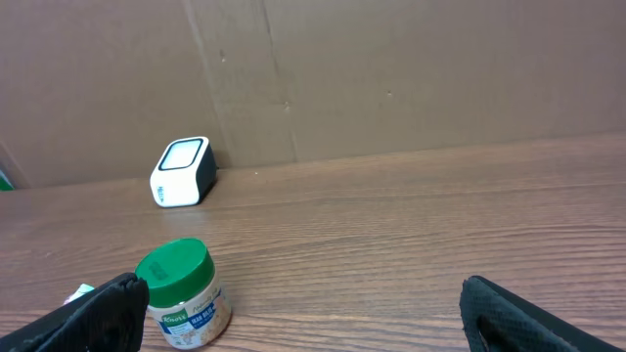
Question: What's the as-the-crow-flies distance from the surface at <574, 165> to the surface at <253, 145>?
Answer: 55.0 centimeters

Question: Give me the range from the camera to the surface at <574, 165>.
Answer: 46.3 centimeters

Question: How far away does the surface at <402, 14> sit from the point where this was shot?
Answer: 51.2 centimeters

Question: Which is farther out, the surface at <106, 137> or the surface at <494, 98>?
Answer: the surface at <106, 137>

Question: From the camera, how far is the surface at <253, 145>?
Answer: 66.7 centimeters

